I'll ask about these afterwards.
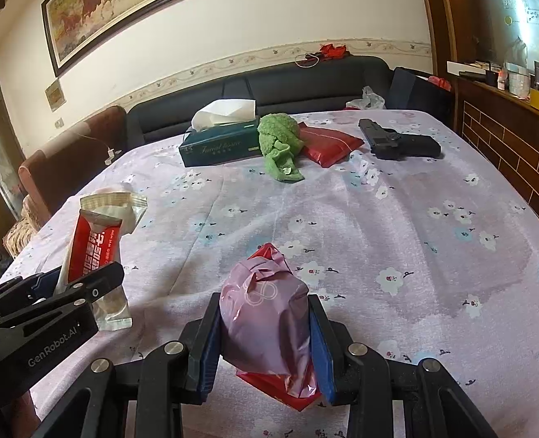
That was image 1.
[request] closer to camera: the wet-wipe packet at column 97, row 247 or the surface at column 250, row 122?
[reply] wet-wipe packet at column 97, row 247
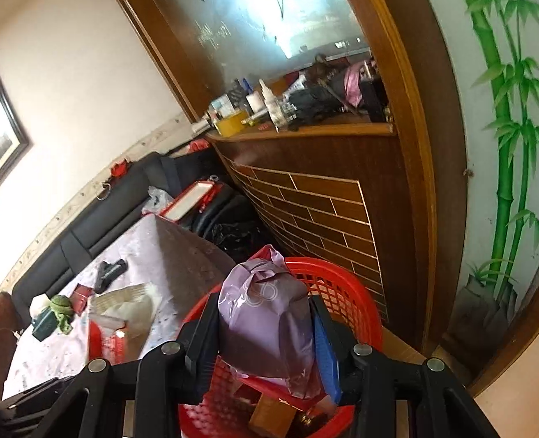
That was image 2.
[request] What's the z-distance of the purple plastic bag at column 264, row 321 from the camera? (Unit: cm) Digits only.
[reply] 9.3
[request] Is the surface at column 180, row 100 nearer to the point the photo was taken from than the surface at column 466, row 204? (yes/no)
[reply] No
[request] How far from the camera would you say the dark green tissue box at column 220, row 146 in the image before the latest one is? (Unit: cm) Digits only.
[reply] 40.4
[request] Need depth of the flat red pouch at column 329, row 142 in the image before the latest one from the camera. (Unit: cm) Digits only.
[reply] 36.6
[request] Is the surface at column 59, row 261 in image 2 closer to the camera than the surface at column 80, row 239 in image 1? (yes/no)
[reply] No
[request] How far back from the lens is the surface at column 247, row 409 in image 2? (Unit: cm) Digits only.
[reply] 22.8
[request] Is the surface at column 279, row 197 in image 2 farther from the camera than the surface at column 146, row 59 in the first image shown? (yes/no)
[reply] No
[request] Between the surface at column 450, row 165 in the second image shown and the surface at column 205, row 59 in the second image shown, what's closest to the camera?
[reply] surface at column 450, row 165 in the second image shown
